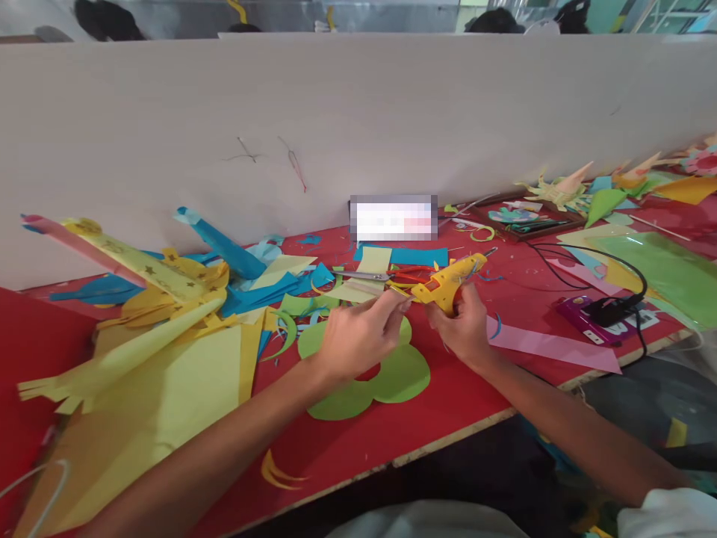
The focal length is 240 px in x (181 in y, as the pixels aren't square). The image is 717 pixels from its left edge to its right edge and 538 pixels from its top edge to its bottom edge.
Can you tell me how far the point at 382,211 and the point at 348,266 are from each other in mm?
192

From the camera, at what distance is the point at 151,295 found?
499 millimetres

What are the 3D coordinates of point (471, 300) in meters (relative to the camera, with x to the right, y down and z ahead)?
(0.138, 0.050, 0.272)

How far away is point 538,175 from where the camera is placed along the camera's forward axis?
660 millimetres

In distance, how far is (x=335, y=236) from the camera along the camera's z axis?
59.9 cm

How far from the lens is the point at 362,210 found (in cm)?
55.7

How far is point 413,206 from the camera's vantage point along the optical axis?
555 mm

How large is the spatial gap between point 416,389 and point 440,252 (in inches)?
13.91

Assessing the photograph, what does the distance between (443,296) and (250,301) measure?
1.209ft

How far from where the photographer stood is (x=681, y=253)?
471 mm

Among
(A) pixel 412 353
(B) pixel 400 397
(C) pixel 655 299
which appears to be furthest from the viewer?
(C) pixel 655 299

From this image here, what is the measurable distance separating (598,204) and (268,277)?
85.1cm

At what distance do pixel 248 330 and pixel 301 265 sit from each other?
7.43 inches

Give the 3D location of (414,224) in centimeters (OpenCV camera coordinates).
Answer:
(13.7, -14.1, 56.2)

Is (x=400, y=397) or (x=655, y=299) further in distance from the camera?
(x=655, y=299)

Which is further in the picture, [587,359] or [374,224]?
[374,224]

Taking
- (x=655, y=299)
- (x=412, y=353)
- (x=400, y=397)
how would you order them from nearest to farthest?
(x=400, y=397) < (x=412, y=353) < (x=655, y=299)

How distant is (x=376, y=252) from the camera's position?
54.3cm

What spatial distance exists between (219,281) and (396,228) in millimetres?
407

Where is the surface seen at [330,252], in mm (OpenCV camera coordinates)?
(-61, -50, 559)

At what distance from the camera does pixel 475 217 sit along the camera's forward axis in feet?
1.990

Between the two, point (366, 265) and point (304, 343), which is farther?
point (366, 265)

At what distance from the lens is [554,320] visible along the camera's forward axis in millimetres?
370
